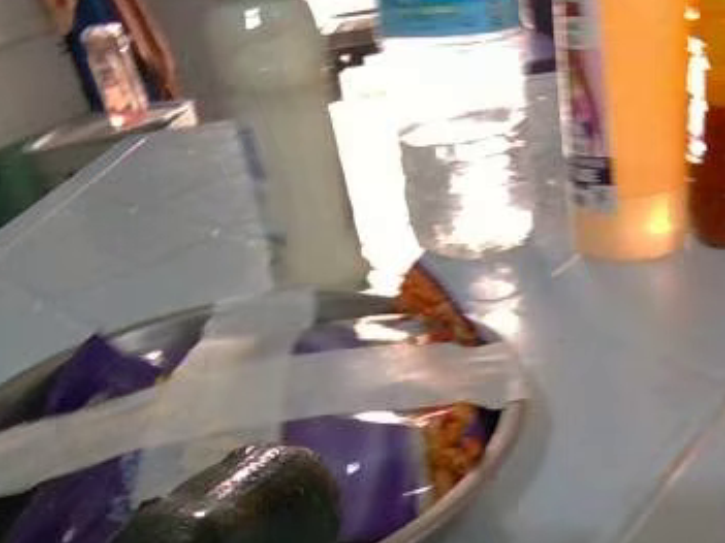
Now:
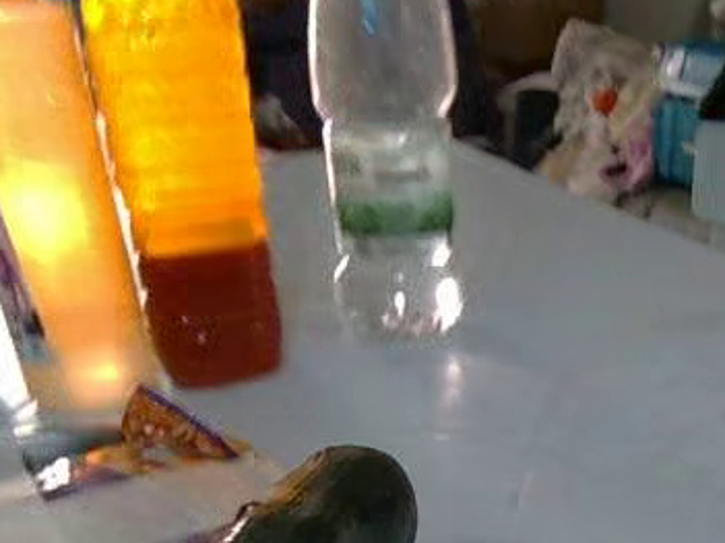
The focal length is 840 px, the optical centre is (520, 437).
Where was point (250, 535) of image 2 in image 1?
on the gripper
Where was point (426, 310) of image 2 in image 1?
out of view
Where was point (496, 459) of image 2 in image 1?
out of view
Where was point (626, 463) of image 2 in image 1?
out of view
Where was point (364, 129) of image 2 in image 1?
out of view
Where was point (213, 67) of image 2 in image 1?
out of view
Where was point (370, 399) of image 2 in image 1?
out of view
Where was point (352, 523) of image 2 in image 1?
on the gripper
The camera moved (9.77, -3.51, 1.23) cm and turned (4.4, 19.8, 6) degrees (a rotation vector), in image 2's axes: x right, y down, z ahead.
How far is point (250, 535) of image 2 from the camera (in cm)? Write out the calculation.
Same point in image 1: it moves with the camera, so can't triangulate
Estimated depth: about 7.6 cm
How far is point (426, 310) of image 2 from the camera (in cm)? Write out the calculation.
Same point in image 1: out of view, so can't triangulate
Estimated depth: about 41.6 cm
